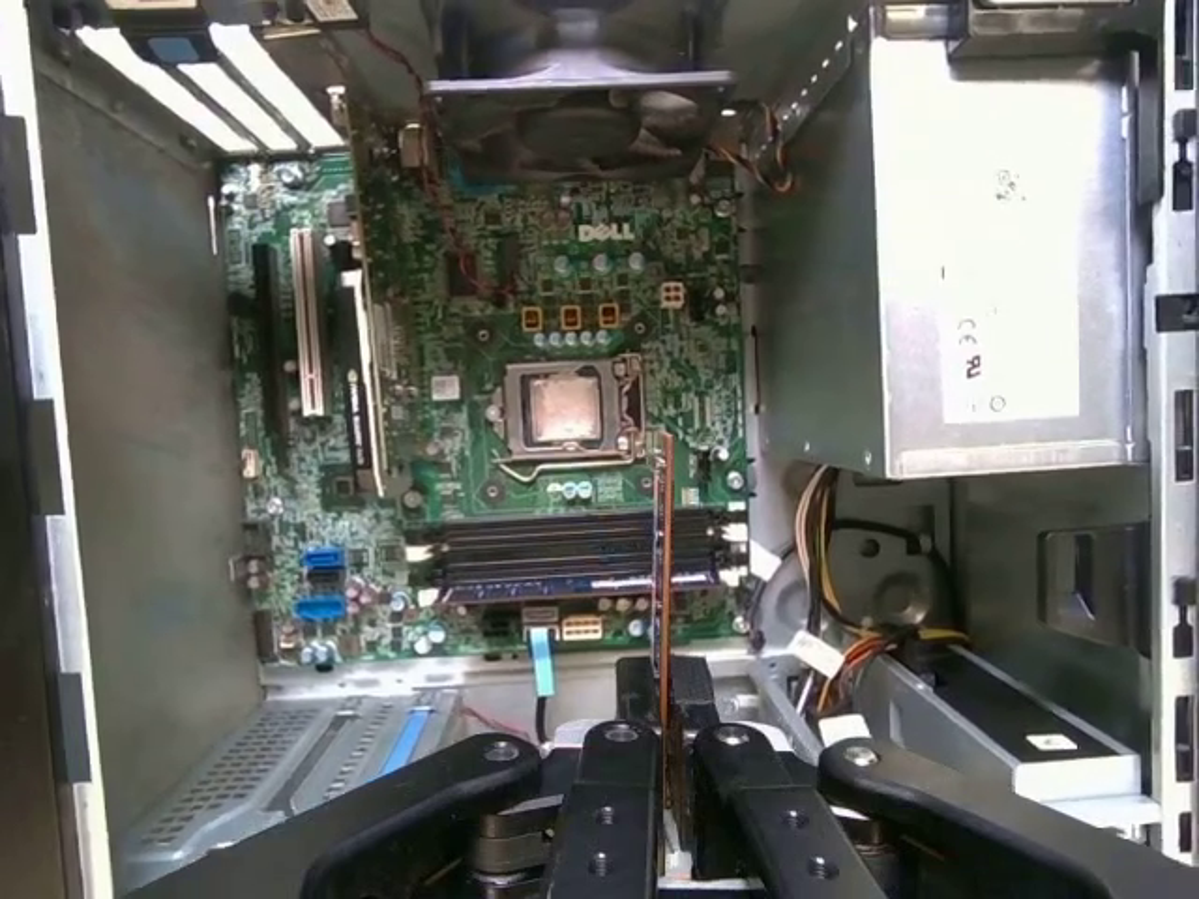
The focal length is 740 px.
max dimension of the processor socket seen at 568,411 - 0.067 m
